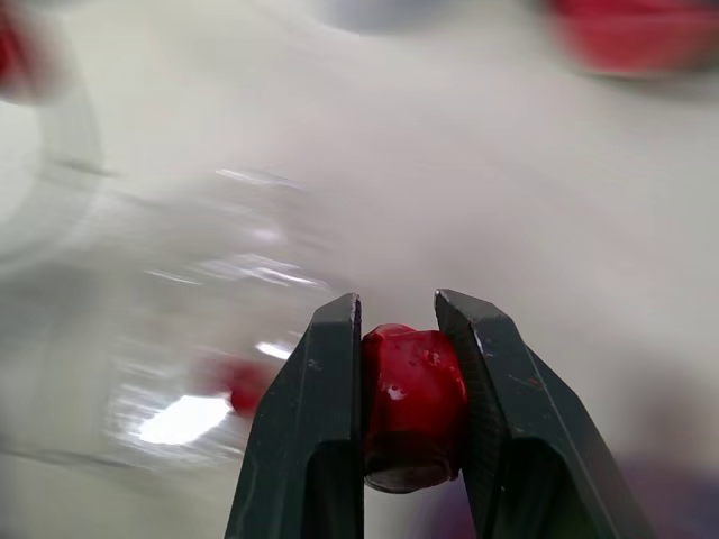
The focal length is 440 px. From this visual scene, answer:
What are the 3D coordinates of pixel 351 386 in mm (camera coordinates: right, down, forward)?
(-1, 17, 63)

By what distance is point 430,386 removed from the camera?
7.1cm

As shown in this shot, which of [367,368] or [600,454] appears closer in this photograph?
[600,454]

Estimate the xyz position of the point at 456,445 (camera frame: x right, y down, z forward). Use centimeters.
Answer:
(1.6, 2.8, 7.0)

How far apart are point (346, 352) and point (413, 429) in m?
0.016

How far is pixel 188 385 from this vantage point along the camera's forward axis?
0.274 metres

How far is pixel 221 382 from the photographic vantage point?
27.3cm

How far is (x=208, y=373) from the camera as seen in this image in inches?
10.92

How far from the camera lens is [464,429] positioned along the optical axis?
7.0 centimetres

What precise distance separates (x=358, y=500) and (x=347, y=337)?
2.4cm

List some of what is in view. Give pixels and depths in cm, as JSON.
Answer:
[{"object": "single cherry", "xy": [413, 405], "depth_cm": 7.0}]

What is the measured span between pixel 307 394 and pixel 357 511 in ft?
0.059

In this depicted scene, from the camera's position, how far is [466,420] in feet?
0.231

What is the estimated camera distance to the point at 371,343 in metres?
0.080

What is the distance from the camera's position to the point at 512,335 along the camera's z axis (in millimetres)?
72
